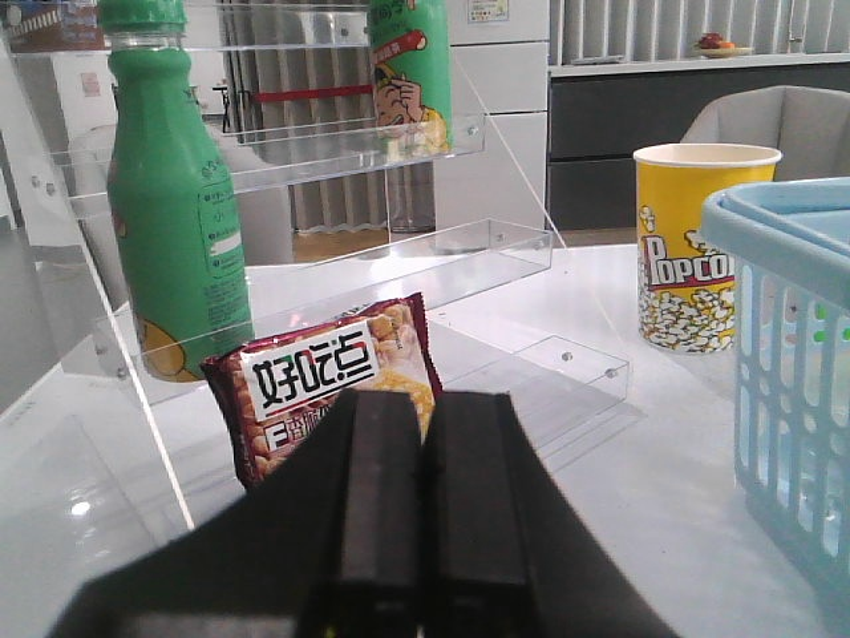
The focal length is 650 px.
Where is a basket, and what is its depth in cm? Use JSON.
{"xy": [786, 231], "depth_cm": 30.2}
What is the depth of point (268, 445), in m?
0.349
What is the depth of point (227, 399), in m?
0.346
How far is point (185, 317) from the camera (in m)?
0.365
